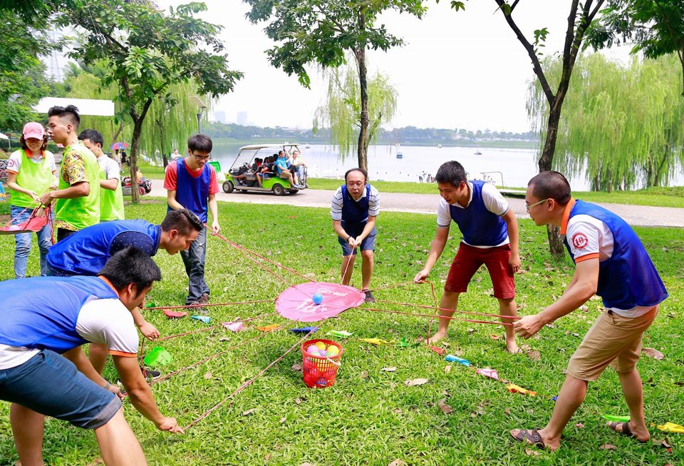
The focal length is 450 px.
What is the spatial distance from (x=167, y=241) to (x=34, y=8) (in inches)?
361

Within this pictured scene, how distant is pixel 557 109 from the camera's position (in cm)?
702

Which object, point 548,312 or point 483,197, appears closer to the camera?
point 548,312

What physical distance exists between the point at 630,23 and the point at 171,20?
34.1 feet

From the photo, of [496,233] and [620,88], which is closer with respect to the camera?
[496,233]

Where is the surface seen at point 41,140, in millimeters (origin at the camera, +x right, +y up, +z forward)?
(-3697, 1132, 5602)

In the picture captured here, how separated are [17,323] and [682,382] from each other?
4.71 meters

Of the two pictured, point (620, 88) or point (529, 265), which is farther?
point (620, 88)

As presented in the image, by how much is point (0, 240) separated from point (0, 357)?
323 inches

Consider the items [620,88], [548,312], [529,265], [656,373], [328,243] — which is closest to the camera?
[548,312]

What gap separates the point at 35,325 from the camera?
1.96 m

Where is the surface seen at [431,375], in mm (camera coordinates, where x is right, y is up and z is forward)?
(769, -1220, 3914)

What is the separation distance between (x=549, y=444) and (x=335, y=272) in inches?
166

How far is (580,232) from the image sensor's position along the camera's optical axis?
2602 mm

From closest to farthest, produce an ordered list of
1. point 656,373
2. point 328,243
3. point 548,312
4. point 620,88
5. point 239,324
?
1. point 548,312
2. point 656,373
3. point 239,324
4. point 328,243
5. point 620,88

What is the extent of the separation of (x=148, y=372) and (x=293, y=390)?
1.28m

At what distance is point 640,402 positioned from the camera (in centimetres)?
300

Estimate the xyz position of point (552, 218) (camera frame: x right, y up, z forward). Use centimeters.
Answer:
(132, 9, 285)

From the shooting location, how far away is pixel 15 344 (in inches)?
74.8

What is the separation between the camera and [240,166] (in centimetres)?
1866

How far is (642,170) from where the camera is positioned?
23406 millimetres

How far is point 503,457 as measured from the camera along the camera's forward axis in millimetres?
2936

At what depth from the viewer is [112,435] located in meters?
2.07
